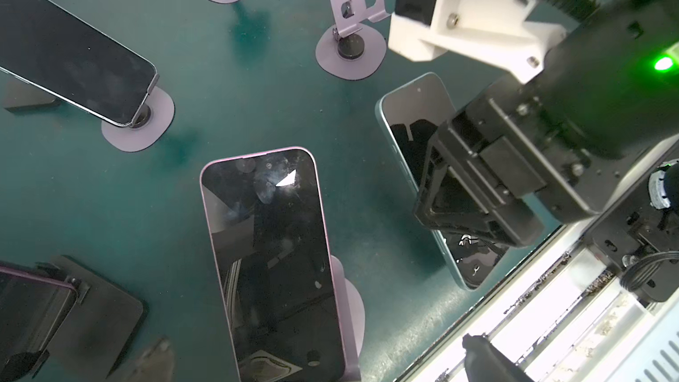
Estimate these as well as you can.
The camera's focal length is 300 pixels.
[request] If I crop a thin strip at a time from the left side, which of the pink-edged phone @ [272, 261] or the long phone @ [41, 43] stays in the picture longer?
[reply] the pink-edged phone
[request] If this image loads line by line from the top down, which of the long phone @ [41, 43] or the pink-edged phone @ [272, 261] appears on screen first?
[reply] the long phone
[request] If a person described the long phone @ [41, 43] as being to the left of the pink-edged phone @ [272, 261] here, did they get it right?
[reply] yes
